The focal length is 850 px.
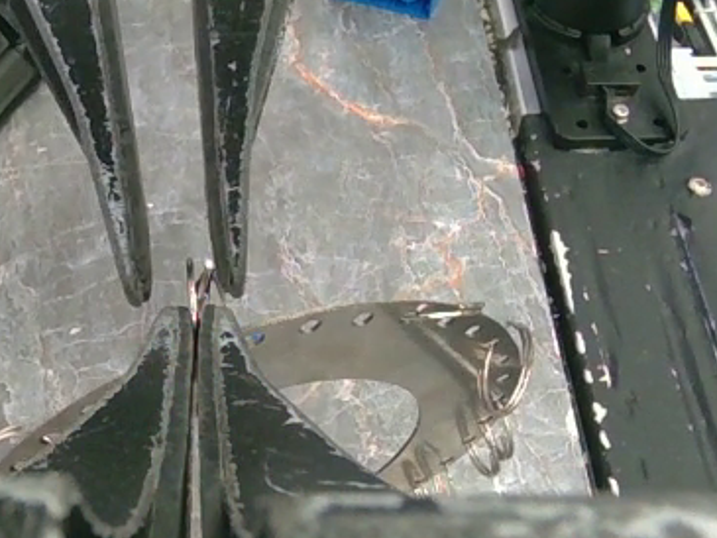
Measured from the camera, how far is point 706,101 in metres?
0.495

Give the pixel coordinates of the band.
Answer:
[421, 346]

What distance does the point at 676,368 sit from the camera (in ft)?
1.340

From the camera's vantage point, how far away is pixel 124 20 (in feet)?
1.667

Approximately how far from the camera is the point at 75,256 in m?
0.415

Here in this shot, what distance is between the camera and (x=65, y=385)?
37.8 centimetres

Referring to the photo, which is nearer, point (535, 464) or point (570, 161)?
point (535, 464)

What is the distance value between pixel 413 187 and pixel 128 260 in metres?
0.316

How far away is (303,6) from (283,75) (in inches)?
2.41

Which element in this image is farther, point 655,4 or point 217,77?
point 655,4

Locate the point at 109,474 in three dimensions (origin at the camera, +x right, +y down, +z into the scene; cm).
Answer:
(-2.4, 1.9, 7.9)

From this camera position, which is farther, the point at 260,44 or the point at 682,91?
the point at 682,91

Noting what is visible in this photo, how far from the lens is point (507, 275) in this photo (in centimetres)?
42.8

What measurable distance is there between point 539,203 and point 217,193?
0.333 m

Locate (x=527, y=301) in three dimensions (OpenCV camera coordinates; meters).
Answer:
(0.077, 0.015, 0.422)

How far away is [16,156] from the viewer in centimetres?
44.6

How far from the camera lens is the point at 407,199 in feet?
1.472

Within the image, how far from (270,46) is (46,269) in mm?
306
